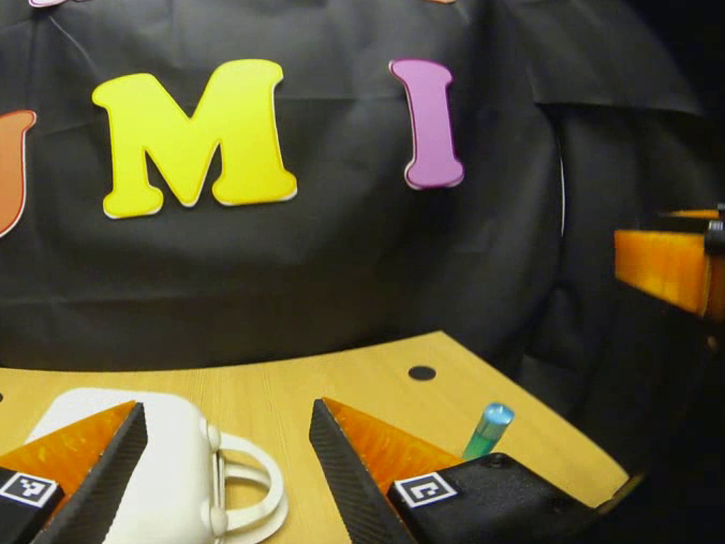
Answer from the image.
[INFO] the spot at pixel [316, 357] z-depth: 0.671 meters
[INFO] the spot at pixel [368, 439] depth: 0.109 meters
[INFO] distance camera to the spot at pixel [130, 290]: 0.487 meters
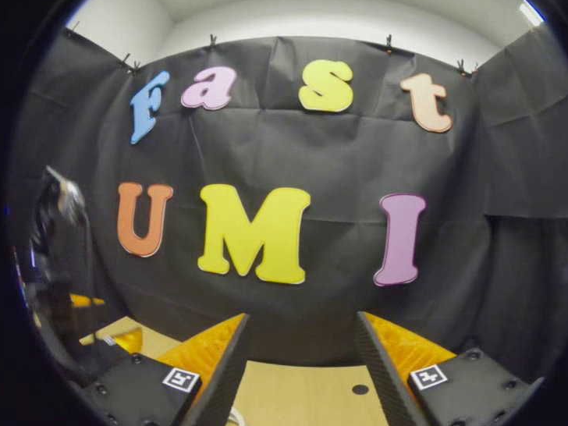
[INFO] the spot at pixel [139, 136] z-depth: 0.886 meters
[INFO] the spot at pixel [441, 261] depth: 0.688 meters
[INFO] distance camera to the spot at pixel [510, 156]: 0.603 meters
